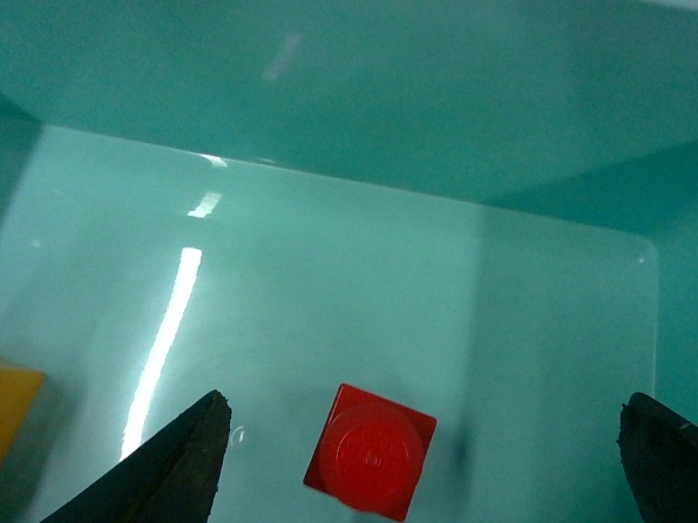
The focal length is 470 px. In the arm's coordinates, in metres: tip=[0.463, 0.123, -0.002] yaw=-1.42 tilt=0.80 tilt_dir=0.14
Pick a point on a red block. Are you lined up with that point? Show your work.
Red block: pixel (371, 450)
Where the gripper would land if it went straight down: (409, 404)
Error right in the image: about -0.010 m
Error up in the image: about -0.013 m
Image right, in the arm's axes = (cos(yaw), sin(yaw)) = (cos(-1.42), sin(-1.42)) = (0.150, -0.989)
Image up, in the arm's axes = (-sin(yaw), cos(yaw)) = (0.989, 0.150)
Move = error right * image right + error up * image up = -0.010 * (0.150, -0.989) + (-0.013) * (0.989, 0.150) = (-0.014, 0.008) m
Goal = tip + move = (0.463, 0.123) + (-0.014, 0.008) = (0.449, 0.131) m
Distance to move = sqrt((-0.014)^2 + 0.008^2) = 0.016 m
Lined up (within 0.02 m)? 0.016 < 0.02, so yes
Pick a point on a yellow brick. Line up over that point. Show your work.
Yellow brick: pixel (17, 403)
Where the gripper would land if it went straight down: (409, 404)
Error right in the image: about -0.134 m
Error up in the image: about -0.001 m
Image right, in the arm's axes = (cos(yaw), sin(yaw)) = (cos(-1.42), sin(-1.42)) = (0.150, -0.989)
Image up, in the arm's axes = (-sin(yaw), cos(yaw)) = (0.989, 0.150)
Move = error right * image right + error up * image up = -0.134 * (0.150, -0.989) + (-0.001) * (0.989, 0.150) = (-0.021, 0.132) m
Goal = tip + move = (0.463, 0.123) + (-0.021, 0.132) = (0.442, 0.255) m
Distance to move = sqrt((-0.021)^2 + 0.132^2) = 0.134 m
Lined up already (within 0.02 m)? 0.134 >= 0.02, so no
